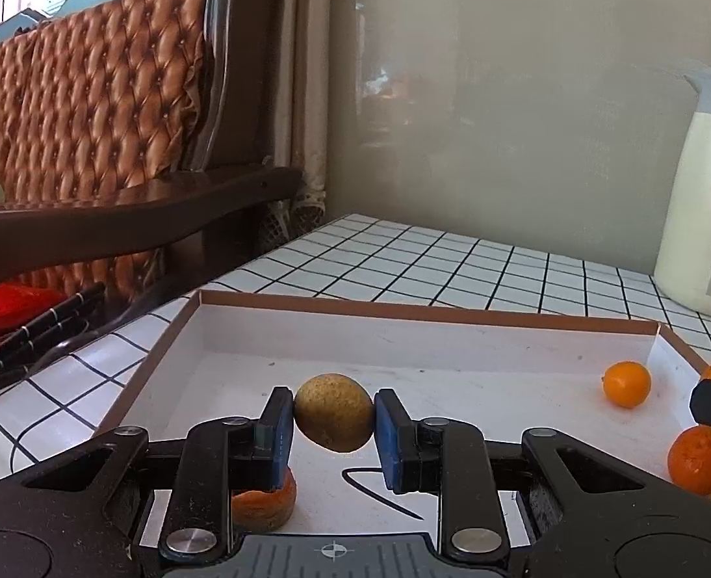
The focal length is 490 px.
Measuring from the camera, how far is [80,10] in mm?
663

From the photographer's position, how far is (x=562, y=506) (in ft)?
0.22

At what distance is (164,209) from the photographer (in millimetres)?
440

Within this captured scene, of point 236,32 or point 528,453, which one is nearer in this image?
point 528,453

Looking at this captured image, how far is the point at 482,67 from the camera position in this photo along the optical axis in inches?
23.30

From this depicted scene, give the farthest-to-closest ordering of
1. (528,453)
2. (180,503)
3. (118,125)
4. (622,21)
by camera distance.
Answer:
(118,125), (622,21), (528,453), (180,503)

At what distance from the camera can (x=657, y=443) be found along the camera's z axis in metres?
0.25

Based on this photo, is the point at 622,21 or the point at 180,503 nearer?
the point at 180,503

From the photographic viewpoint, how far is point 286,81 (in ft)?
2.14

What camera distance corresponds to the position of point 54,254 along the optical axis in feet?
1.08

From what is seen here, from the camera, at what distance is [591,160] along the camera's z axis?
0.57m

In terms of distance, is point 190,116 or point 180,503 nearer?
point 180,503

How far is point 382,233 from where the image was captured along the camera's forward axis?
0.62 meters

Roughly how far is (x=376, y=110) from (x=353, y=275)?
0.31 meters

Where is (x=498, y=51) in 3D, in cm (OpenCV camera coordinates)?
(19.3, -31.6, 57.6)

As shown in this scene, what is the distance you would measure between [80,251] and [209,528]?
363mm

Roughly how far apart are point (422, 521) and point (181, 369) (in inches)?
6.25

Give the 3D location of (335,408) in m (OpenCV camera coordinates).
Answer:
(-0.006, 0.034, 0.137)

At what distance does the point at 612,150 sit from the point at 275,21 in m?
0.49

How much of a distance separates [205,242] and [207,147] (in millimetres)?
120

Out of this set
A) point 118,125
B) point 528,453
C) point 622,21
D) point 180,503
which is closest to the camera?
point 180,503

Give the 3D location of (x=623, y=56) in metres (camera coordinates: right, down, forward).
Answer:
(0.349, -0.297, 0.507)

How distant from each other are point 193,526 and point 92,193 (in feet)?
2.21
